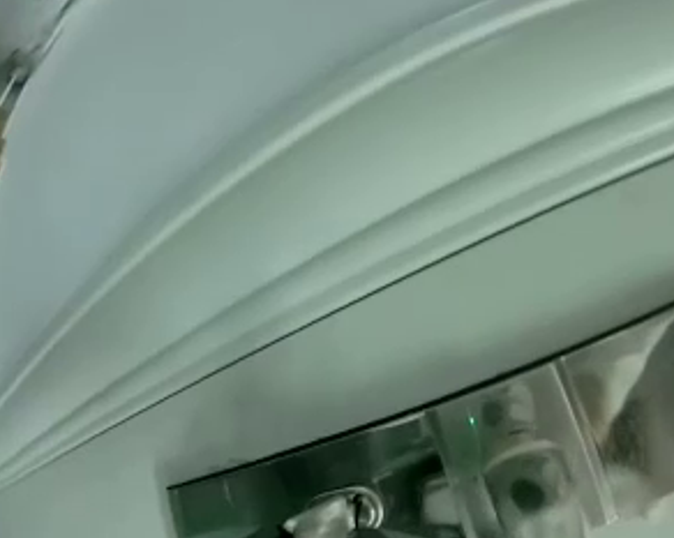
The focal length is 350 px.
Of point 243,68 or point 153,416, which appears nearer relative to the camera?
point 153,416

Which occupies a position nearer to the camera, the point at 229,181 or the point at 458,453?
the point at 458,453

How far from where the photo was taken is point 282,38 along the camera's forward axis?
0.26 meters

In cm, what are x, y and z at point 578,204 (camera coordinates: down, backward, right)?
(-3.2, -14.0, 10.3)

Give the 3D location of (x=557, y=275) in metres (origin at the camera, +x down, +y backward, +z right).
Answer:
(-0.001, -0.134, 0.090)

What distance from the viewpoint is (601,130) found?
0.14m

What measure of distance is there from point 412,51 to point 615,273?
14.5 centimetres

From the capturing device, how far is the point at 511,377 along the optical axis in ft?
0.40

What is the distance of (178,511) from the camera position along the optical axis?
17.8cm

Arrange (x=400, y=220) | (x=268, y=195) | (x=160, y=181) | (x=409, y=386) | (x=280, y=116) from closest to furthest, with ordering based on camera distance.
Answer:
(x=409, y=386)
(x=400, y=220)
(x=268, y=195)
(x=280, y=116)
(x=160, y=181)

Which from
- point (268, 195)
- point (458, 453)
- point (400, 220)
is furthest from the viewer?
point (268, 195)

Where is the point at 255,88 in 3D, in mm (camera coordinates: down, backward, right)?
(-142, -267, -61)

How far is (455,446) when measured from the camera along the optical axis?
0.12 meters

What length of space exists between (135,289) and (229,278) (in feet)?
0.31

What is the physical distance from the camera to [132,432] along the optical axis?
223 millimetres

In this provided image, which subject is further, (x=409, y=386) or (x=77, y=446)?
(x=77, y=446)

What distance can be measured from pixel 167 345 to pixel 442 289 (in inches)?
7.14

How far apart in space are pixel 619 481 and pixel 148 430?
0.903ft

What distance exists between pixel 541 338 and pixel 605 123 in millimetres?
106

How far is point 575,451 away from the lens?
0.325ft

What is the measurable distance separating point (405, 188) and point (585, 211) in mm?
81

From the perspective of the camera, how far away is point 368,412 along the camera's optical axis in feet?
0.49

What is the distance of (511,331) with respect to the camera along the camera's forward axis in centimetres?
13.4
